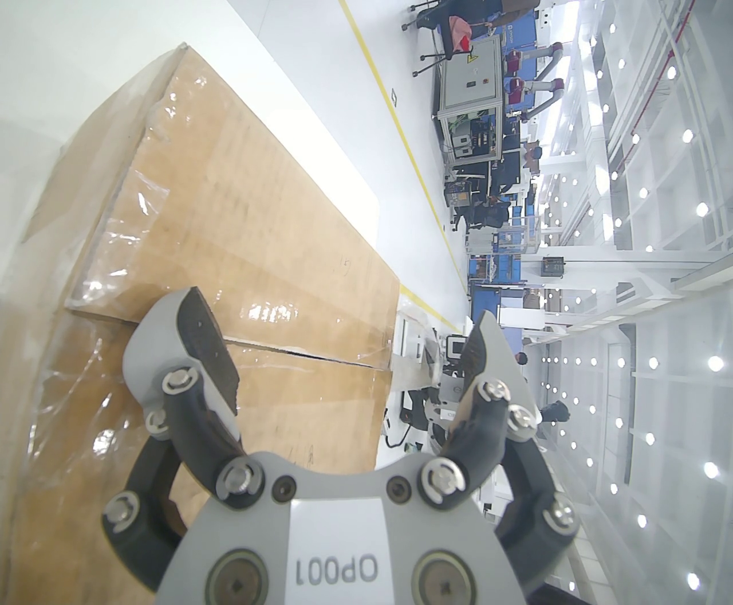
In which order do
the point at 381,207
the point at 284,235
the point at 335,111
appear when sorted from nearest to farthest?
1. the point at 284,235
2. the point at 335,111
3. the point at 381,207

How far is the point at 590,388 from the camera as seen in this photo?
6.723 meters

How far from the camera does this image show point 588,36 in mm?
4940

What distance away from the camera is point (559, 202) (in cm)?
678.6

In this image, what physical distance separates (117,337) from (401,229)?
2.950 meters

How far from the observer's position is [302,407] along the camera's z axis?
7.44 inches

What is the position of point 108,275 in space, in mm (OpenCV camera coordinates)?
(-82, -8, 90)

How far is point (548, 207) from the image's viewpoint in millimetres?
6927

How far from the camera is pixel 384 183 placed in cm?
241.7

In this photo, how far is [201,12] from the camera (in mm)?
265

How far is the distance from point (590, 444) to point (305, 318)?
948.1 centimetres

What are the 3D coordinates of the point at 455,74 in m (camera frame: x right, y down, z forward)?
(1.543, -3.214, 3.768)

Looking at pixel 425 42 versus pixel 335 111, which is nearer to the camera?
pixel 335 111

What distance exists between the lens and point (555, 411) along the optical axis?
247.4 centimetres

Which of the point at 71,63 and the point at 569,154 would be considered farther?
the point at 569,154

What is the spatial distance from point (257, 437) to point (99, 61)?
31.4 cm

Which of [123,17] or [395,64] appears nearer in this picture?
[123,17]

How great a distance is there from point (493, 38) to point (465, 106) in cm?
115.1

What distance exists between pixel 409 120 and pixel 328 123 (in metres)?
1.784

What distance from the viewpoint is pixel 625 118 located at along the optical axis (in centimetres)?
500.2

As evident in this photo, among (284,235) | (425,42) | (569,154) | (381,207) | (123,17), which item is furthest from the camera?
(569,154)

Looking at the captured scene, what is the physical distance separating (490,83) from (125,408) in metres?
4.976

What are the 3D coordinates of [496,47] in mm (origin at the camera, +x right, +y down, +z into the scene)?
(2089, -3520, 3580)
